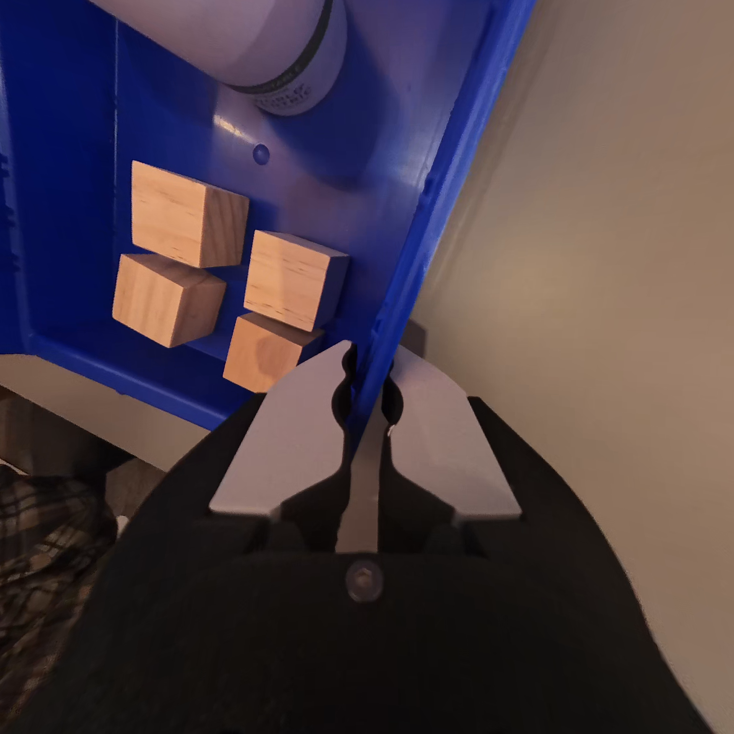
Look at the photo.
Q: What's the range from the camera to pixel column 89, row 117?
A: around 16.3 cm
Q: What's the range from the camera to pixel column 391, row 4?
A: around 13.3 cm
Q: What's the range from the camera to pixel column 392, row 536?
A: around 23.1 cm
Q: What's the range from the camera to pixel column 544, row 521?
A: around 6.2 cm
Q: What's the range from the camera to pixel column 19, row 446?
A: around 152.1 cm
